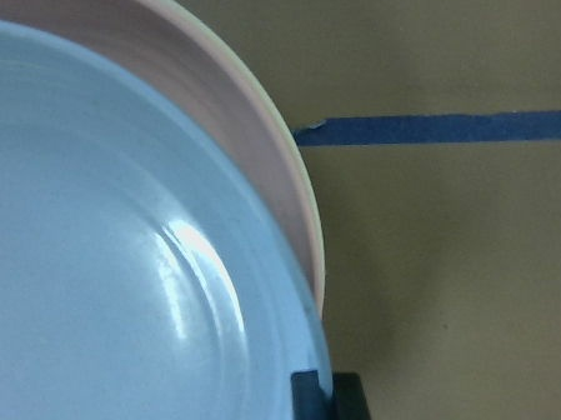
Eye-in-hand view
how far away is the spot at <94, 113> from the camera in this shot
Roughly 6.8 inches

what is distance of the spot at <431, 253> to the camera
Roughly 8.2 inches

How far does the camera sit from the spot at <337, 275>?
Roughly 8.5 inches

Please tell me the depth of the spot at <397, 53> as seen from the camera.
Roughly 7.8 inches

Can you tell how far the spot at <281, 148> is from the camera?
Roughly 7.5 inches

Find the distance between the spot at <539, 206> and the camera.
Roughly 7.8 inches

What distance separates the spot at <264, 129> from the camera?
Roughly 7.5 inches

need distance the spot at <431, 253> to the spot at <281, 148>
Roughly 2.6 inches

